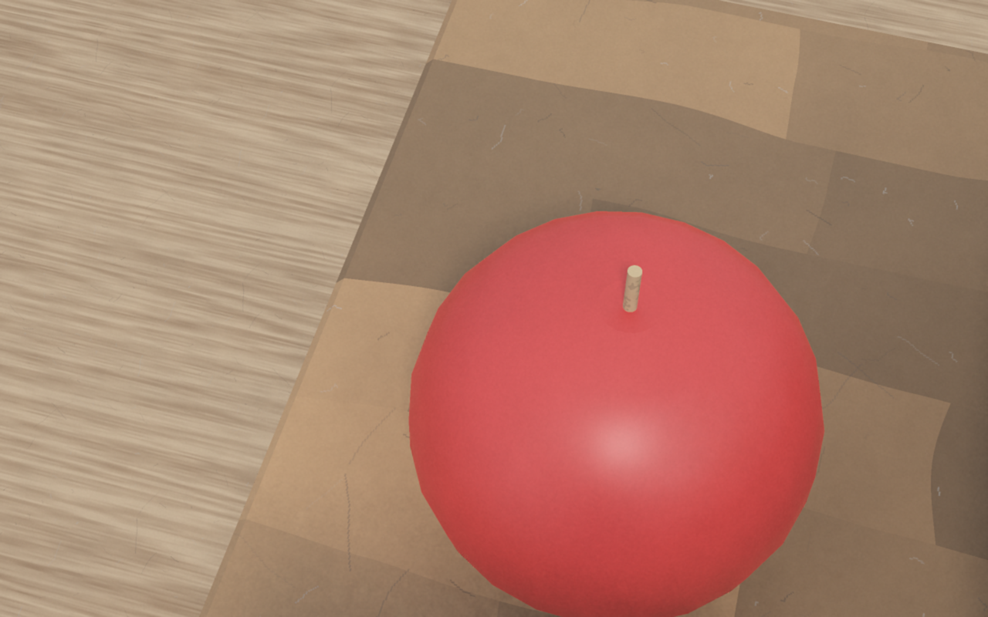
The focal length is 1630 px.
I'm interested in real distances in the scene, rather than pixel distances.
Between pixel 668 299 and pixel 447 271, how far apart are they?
10.2 centimetres

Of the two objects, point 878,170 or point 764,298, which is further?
point 878,170

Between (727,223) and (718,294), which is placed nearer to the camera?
(718,294)

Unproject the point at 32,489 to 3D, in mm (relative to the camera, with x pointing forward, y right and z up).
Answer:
(1134, -321, -126)

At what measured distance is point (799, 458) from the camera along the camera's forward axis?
290 millimetres

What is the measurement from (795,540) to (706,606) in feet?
0.081

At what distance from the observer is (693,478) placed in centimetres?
27.6

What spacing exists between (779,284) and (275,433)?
0.395 ft

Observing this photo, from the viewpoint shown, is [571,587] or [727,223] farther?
[727,223]

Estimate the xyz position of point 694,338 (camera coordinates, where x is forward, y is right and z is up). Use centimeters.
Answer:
(28.1, 3.5, -0.5)

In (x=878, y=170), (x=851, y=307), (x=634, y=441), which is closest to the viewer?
(x=634, y=441)

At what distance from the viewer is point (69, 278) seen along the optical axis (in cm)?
124.0

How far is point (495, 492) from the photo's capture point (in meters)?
0.283

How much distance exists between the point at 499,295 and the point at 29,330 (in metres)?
0.984

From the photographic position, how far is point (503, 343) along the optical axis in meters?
0.284

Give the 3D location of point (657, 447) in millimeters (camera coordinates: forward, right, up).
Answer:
(274, 27, -23)

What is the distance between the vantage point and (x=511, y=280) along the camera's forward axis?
0.959ft

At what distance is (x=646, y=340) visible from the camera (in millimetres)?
279

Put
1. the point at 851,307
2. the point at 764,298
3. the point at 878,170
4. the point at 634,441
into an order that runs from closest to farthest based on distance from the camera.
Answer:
the point at 634,441
the point at 764,298
the point at 851,307
the point at 878,170

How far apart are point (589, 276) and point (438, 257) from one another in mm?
97

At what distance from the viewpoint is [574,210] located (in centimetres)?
38.8

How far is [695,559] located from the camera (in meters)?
0.283

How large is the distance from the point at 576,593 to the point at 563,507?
2.0cm
